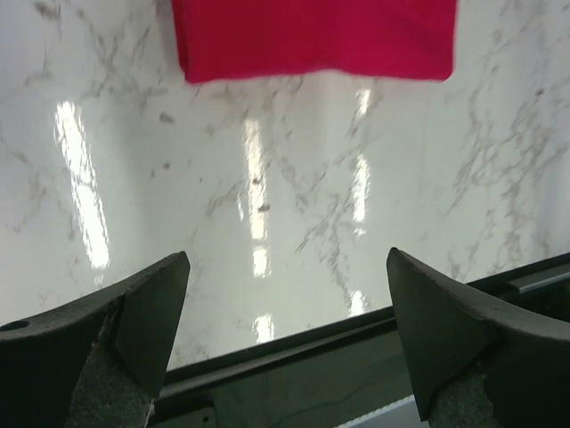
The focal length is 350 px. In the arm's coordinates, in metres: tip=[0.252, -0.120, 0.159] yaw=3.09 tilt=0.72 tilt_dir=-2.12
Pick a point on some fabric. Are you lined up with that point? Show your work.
Fabric: at (230, 39)
Spot straight below the gripper: (218, 195)
Gap right in the picture ~ 0.010 m
Gap up in the picture ~ 0.111 m
Picture right, in the arm's axes = (cos(yaw), sin(yaw)) = (cos(3.09), sin(3.09)) = (-0.999, 0.052)
Picture up, in the arm's axes = (-sin(yaw), cos(yaw)) = (-0.052, -0.999)
Move = gap right * picture right + gap up * picture up = 0.010 * (-0.999, 0.052) + 0.111 * (-0.052, -0.999) = (-0.016, -0.110) m
Goal = tip + move = (0.252, -0.120) + (-0.016, -0.110) = (0.236, -0.230) m
Length of the move = sqrt((-0.016)**2 + (-0.110)**2) = 0.111 m
Lined up (within 0.02 m)? 0.111 >= 0.02, so no
